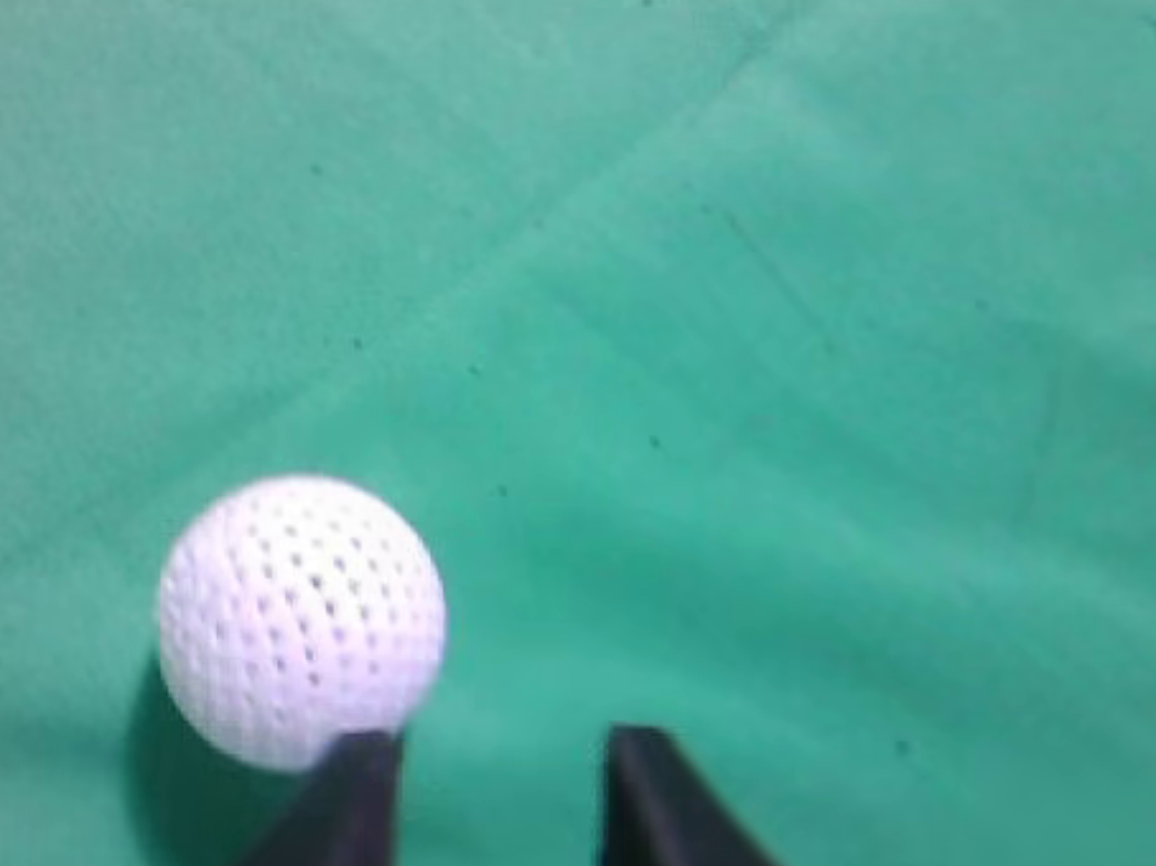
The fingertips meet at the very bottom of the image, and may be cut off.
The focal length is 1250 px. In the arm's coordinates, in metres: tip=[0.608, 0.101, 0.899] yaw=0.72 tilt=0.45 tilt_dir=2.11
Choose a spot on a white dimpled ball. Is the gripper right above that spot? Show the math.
White dimpled ball: at (301, 607)
Spot straight below the gripper: (458, 727)
Error right in the image ≈ -0.023 m
Error up in the image ≈ 0.019 m
Image right, in the arm's axes = (cos(yaw), sin(yaw)) = (cos(0.72), sin(0.72)) = (0.752, 0.659)
Image up, in the arm's axes = (-sin(yaw), cos(yaw)) = (-0.659, 0.752)
Move = error right × image right + error up × image up = -0.023 × (0.752, 0.659) + 0.019 × (-0.659, 0.752) = (-0.030, -0.001) m
Target = tip + move = (0.608, 0.101) + (-0.030, -0.001) = (0.578, 0.100) m
Length of the move = √((-0.030)² + (-0.001)²) = 0.030 m
Lined up (within 0.02 m)? 0.030 ≥ 0.02, so no
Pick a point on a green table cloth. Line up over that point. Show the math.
Green table cloth: at (800, 306)
Spot straight below the gripper: (458, 727)
Error right in the image ≈ 0.058 m
Error up in the image ≈ 0.071 m
Image right, in the arm's axes = (cos(yaw), sin(yaw)) = (cos(0.72), sin(0.72)) = (0.752, 0.659)
Image up, in the arm's axes = (-sin(yaw), cos(yaw)) = (-0.659, 0.752)
Move = error right × image right + error up × image up = 0.058 × (0.752, 0.659) + 0.071 × (-0.659, 0.752) = (-0.003, 0.092) m
Target = tip + move = (0.608, 0.101) + (-0.003, 0.092) = (0.605, 0.193) m
Length of the move = √((-0.003)² + 0.092²) = 0.092 m
Lined up before moving (within 0.02 m)? 0.092 ≥ 0.02, so no
